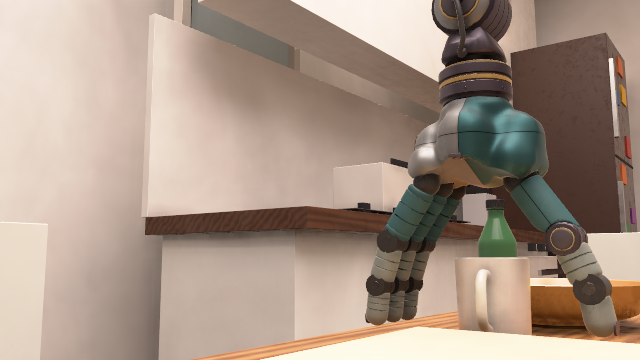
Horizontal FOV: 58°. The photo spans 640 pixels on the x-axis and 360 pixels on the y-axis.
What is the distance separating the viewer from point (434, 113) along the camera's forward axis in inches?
159.21

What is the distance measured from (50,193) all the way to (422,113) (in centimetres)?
266.2

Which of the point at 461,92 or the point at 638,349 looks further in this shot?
the point at 461,92

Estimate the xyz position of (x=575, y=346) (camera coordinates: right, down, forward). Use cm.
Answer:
(20.7, 13.5, 46.3)

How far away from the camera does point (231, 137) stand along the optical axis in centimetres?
189.4

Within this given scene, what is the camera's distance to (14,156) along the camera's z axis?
168.8 cm

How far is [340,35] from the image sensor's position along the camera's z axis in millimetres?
1858

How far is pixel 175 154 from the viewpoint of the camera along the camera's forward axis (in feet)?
5.581

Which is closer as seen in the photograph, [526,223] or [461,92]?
[461,92]

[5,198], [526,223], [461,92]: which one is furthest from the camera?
[526,223]

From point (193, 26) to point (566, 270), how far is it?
1.842 meters

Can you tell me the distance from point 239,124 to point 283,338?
33.52 inches

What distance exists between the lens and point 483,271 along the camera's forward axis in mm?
595

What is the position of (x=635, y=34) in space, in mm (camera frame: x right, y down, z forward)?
(1895, -874, 3442)

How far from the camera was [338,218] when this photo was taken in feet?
4.447

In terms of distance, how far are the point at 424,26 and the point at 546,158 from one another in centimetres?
177.0

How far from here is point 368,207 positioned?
1.627m

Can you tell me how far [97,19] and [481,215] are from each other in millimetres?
1864

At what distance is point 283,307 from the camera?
1.315m

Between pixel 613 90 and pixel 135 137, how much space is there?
2.274m

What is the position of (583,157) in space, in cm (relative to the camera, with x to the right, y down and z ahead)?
(131.9, -11.3, 286.8)

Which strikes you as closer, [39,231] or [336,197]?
[39,231]

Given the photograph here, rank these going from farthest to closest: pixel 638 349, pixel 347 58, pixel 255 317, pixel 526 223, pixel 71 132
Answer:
pixel 526 223
pixel 347 58
pixel 71 132
pixel 255 317
pixel 638 349
